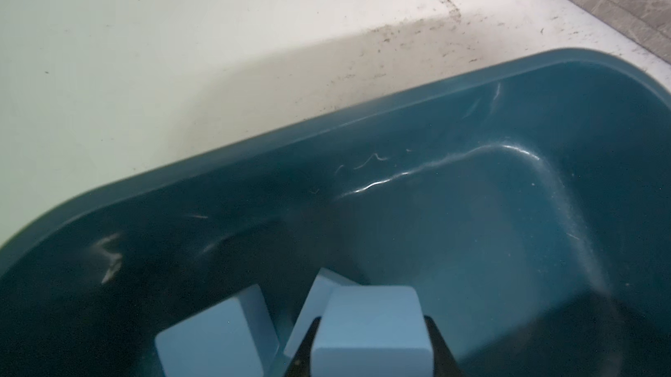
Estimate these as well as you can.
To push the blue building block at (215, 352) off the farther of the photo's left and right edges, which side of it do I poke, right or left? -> left
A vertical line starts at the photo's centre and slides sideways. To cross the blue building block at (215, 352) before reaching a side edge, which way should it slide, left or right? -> left
